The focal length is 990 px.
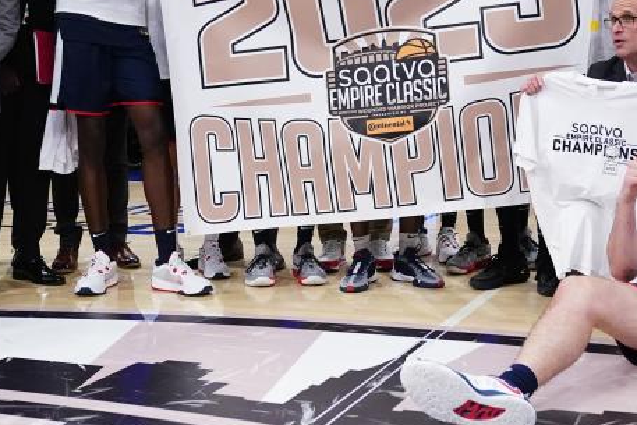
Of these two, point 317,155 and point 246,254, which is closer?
point 317,155

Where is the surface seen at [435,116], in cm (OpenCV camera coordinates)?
(49, -40, 412)

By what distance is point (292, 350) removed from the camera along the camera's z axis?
3367mm

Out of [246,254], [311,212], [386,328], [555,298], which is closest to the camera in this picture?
[555,298]

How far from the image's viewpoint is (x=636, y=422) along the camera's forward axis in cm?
259

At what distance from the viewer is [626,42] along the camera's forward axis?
3.51 meters

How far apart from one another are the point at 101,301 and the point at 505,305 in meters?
1.65

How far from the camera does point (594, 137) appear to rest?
3588 millimetres

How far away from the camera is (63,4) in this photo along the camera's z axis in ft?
14.0

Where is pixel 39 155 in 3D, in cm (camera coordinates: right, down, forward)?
(-128, -27, 467)

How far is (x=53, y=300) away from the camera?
4.27 metres

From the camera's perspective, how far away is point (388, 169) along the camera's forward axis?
417cm

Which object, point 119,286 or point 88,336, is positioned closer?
point 88,336

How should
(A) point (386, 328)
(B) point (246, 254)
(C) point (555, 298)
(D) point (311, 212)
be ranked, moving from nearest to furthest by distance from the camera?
1. (C) point (555, 298)
2. (A) point (386, 328)
3. (D) point (311, 212)
4. (B) point (246, 254)

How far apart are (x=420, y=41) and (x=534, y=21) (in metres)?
0.48

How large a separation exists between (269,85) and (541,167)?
4.07 ft

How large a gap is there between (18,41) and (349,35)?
1.55m

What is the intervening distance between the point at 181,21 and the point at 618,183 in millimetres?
1971

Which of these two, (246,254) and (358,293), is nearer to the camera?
(358,293)

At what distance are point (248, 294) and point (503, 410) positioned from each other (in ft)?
6.48

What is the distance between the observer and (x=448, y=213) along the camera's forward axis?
4956 millimetres

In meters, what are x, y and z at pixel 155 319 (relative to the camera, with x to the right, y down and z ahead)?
(-0.61, 0.40, 3.86)

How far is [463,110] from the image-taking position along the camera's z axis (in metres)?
4.10
